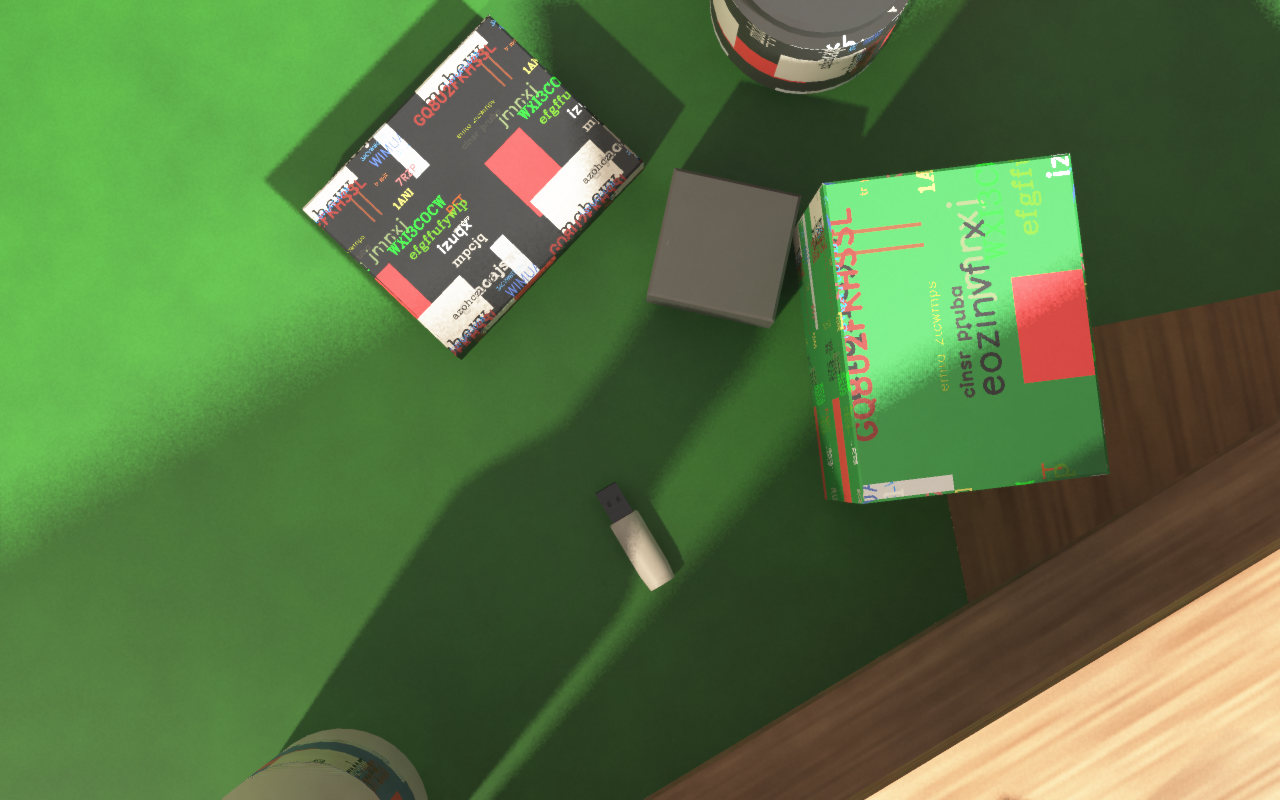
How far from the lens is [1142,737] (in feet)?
2.286

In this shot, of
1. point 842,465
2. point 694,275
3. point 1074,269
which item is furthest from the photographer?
point 694,275

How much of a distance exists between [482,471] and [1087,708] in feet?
1.102

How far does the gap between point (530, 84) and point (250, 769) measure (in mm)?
252

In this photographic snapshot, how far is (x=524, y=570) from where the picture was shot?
38.81 inches

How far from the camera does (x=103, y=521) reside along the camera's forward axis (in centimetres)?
98.6

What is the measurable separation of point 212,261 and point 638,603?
188 millimetres

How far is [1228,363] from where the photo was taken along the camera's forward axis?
987mm

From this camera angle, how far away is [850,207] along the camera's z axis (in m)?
0.821

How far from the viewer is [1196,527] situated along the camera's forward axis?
0.968m

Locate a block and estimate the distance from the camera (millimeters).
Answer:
[723,248], 946 millimeters

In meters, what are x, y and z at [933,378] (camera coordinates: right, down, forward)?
(0.084, -0.006, 0.820)

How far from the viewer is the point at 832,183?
822 millimetres

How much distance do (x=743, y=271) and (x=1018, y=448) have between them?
157mm

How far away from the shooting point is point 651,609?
3.233 ft

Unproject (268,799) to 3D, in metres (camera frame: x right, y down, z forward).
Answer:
(-0.107, 0.115, 0.829)

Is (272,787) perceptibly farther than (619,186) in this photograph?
No

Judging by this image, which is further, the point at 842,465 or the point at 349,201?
the point at 349,201
